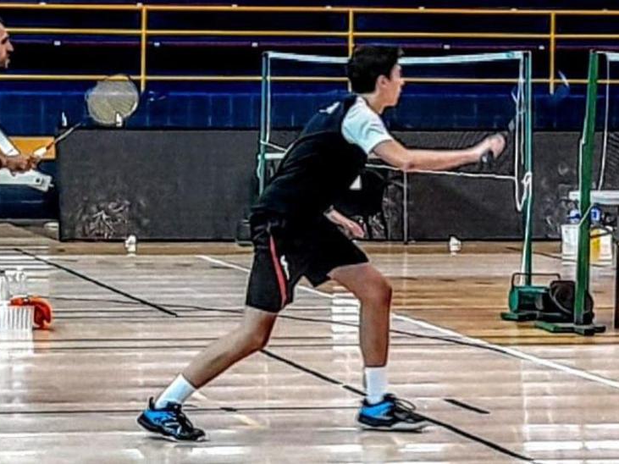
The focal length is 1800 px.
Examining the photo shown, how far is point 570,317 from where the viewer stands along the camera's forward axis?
37.9 ft

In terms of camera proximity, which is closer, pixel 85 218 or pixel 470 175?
pixel 470 175

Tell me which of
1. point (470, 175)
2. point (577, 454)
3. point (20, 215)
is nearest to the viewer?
point (577, 454)

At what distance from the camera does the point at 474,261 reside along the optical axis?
56.6 ft

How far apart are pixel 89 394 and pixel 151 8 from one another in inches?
484

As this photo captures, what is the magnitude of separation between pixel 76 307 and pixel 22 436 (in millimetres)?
5229

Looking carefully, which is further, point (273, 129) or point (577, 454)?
point (273, 129)

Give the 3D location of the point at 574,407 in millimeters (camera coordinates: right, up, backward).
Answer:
(1214, -805, -8318)

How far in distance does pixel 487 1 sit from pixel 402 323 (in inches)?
492

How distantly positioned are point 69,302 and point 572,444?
6204 mm

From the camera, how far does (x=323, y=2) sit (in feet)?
76.6

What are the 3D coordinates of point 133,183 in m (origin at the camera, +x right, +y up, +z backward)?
(-1.88, 0.52, -19.17)

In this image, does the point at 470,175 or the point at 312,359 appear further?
the point at 470,175

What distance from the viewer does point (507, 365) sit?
9.81 m

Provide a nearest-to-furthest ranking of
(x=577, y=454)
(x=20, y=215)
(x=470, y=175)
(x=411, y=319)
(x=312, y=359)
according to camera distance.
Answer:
(x=577, y=454) → (x=312, y=359) → (x=411, y=319) → (x=470, y=175) → (x=20, y=215)

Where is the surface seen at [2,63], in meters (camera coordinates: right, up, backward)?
(-1.36, 0.74, -7.90)

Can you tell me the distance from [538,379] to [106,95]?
290 inches

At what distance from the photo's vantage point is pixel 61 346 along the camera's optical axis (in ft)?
34.1

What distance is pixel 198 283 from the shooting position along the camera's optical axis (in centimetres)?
1457

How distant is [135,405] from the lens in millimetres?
8223

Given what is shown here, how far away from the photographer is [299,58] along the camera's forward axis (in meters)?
17.4

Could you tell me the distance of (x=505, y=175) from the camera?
19894 millimetres

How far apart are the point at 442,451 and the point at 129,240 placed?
1159 centimetres
